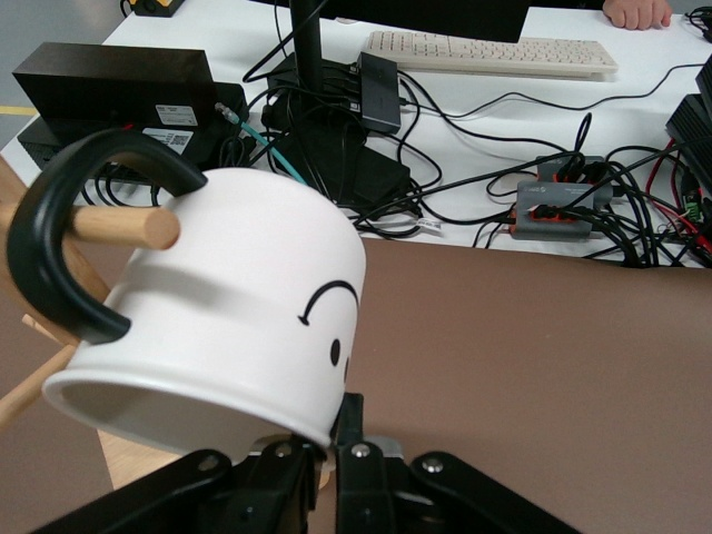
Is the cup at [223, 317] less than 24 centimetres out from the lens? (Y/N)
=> Y.
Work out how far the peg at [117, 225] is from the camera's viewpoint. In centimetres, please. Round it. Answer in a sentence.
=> The peg at [117, 225] is at a depth of 10 centimetres.
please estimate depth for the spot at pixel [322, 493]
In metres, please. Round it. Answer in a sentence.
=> From the lens, the spot at pixel [322, 493] is about 0.37 metres away.
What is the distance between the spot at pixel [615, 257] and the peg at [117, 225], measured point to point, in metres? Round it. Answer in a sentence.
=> The spot at pixel [615, 257] and the peg at [117, 225] are 0.56 metres apart.
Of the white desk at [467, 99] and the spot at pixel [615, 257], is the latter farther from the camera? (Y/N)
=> N.
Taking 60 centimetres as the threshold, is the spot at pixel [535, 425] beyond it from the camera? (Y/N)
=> N.
